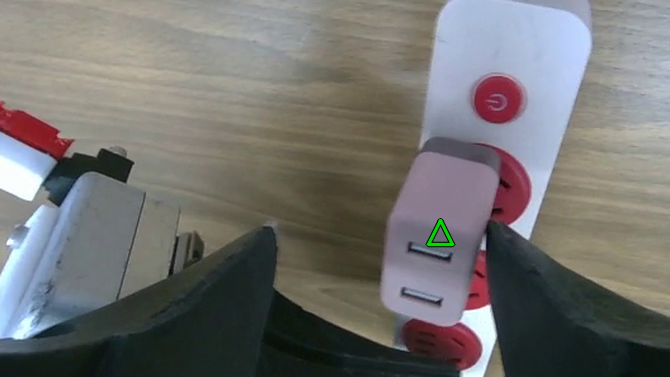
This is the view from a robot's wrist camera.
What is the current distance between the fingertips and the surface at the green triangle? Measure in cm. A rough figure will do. 2
